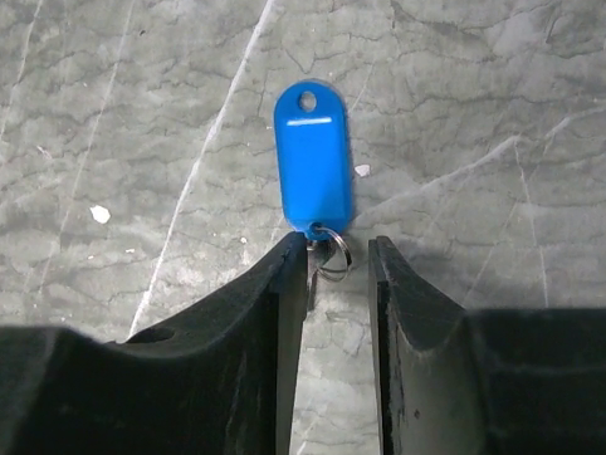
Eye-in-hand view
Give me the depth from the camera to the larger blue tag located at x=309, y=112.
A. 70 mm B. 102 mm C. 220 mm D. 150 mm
D
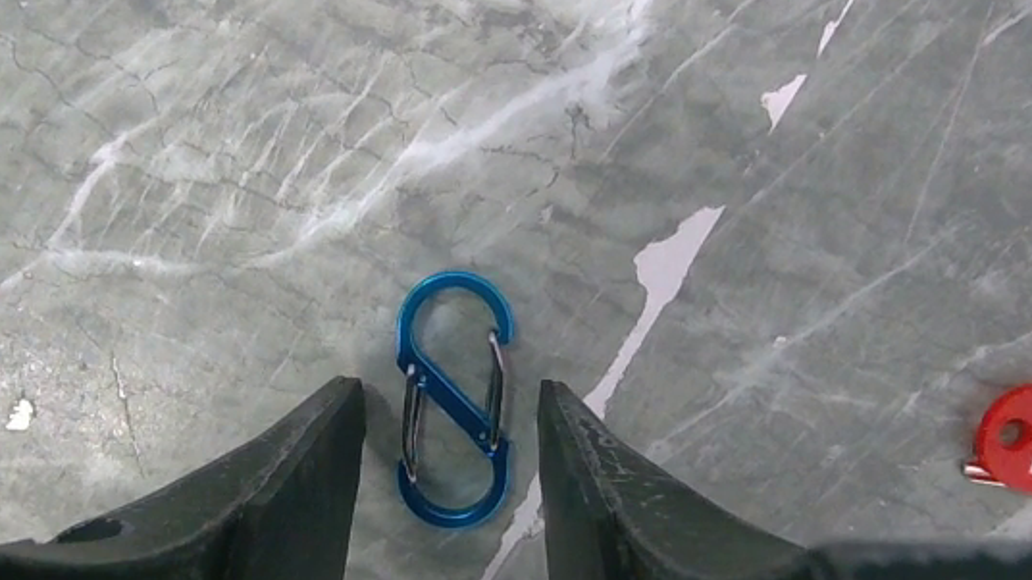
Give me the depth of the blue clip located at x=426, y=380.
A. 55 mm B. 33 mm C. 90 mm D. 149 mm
D
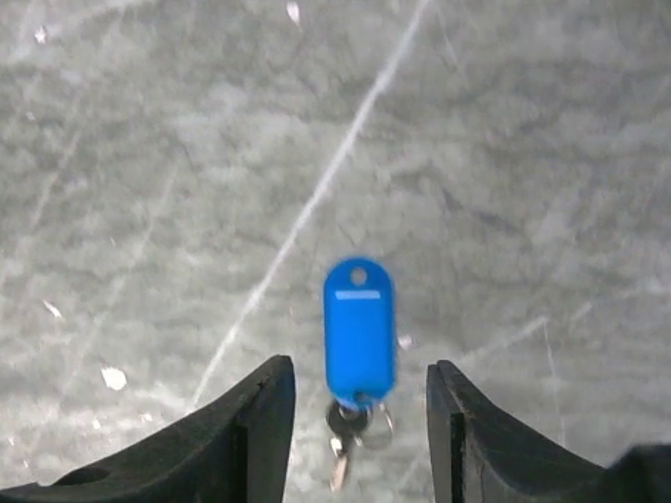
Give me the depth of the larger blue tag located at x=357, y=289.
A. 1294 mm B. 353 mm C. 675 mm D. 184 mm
D
